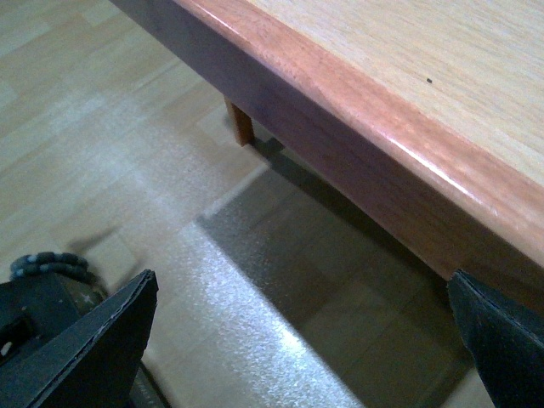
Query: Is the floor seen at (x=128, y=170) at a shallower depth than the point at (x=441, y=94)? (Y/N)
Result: N.
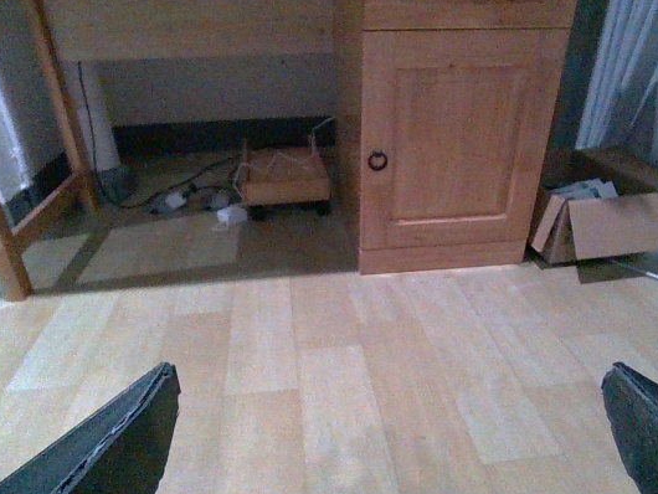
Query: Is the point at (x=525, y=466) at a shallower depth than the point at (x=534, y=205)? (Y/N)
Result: Y.
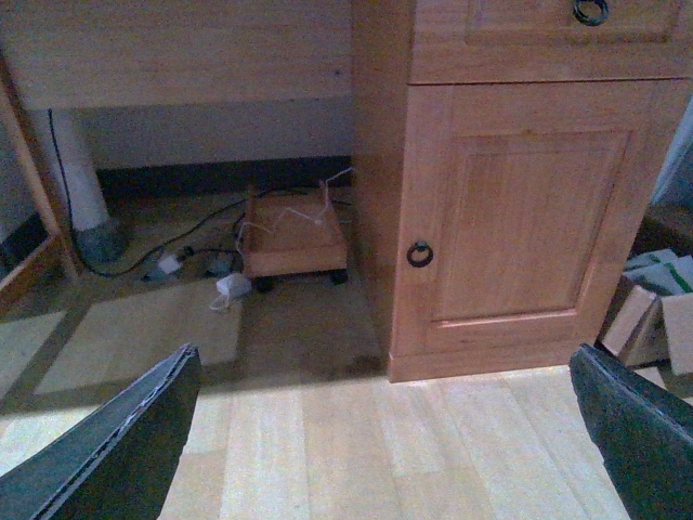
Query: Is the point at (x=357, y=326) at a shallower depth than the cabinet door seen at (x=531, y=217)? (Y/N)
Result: N.
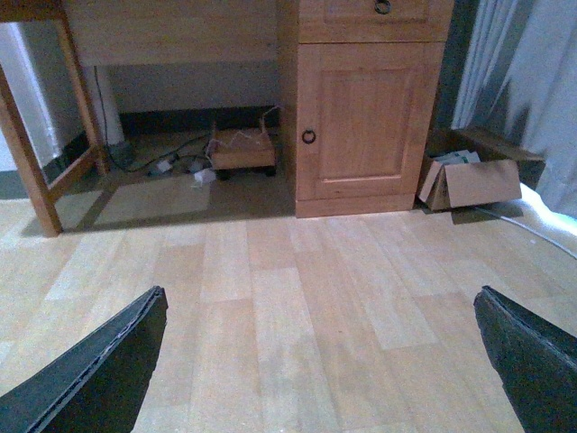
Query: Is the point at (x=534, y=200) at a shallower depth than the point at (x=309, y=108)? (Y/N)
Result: N.
